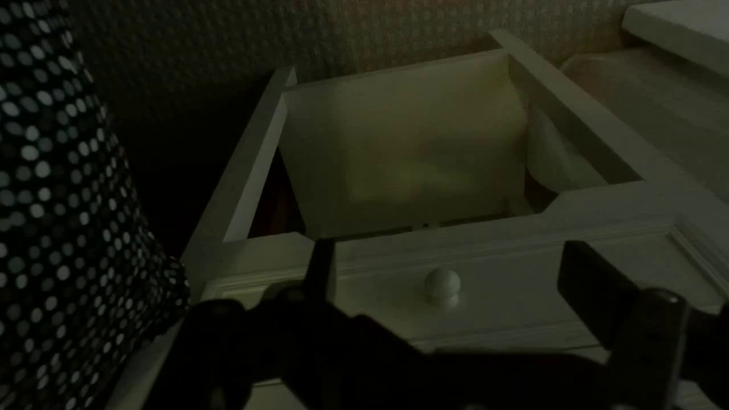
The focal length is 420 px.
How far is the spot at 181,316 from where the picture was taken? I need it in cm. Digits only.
24.9
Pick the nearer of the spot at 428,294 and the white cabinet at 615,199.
spot at 428,294
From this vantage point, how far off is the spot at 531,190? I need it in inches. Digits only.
24.9
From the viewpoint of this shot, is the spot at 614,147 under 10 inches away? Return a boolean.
False
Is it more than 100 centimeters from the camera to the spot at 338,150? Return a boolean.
False
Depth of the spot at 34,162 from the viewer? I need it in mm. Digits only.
142
